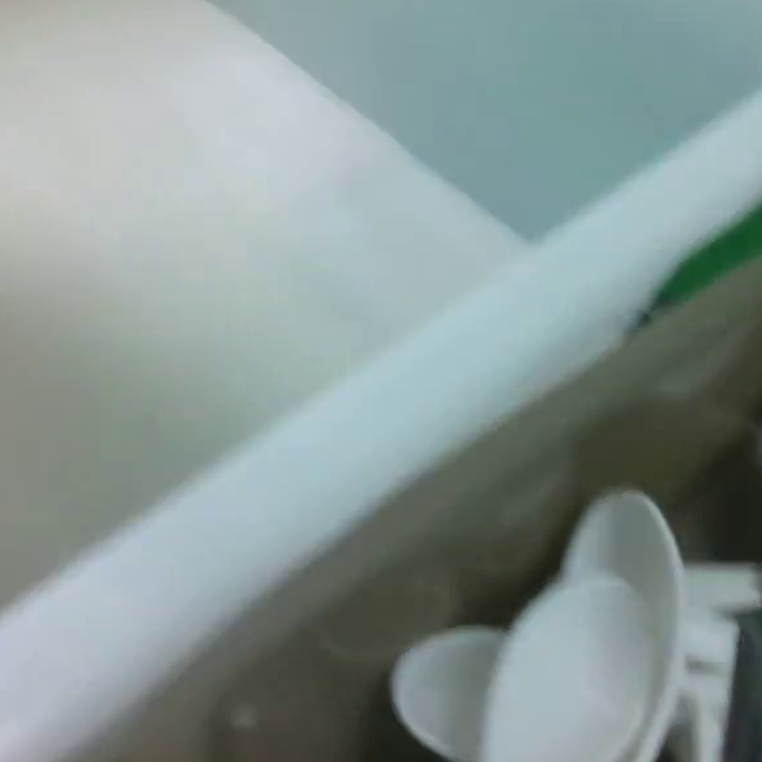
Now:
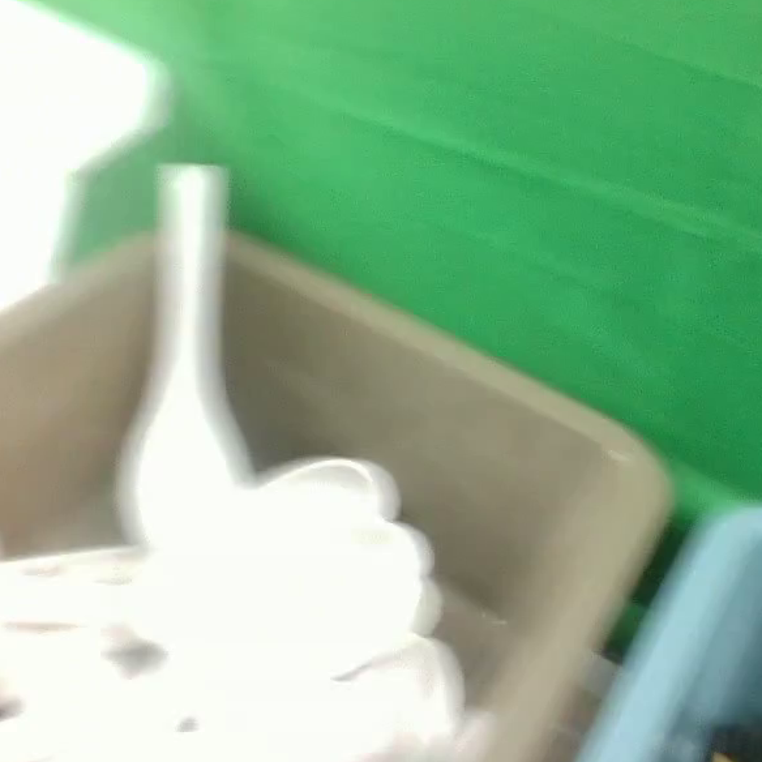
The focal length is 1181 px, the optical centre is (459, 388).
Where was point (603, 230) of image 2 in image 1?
out of view
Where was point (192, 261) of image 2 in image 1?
out of view
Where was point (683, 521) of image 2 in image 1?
out of view
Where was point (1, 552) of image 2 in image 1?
[598, 565]
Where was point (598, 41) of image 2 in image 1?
out of view
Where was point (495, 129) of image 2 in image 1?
out of view
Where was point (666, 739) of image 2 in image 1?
out of view
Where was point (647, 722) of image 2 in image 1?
out of view
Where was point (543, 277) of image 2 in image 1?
out of view
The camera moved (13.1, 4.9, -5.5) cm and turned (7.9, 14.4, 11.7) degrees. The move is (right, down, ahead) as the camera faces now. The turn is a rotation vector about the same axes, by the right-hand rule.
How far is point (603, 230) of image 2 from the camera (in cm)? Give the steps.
Match in image 1: out of view, so can't triangulate
Estimated depth ≈ 39.3 cm
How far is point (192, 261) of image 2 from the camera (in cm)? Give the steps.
Match in image 1: out of view, so can't triangulate
Estimated depth ≈ 43.2 cm
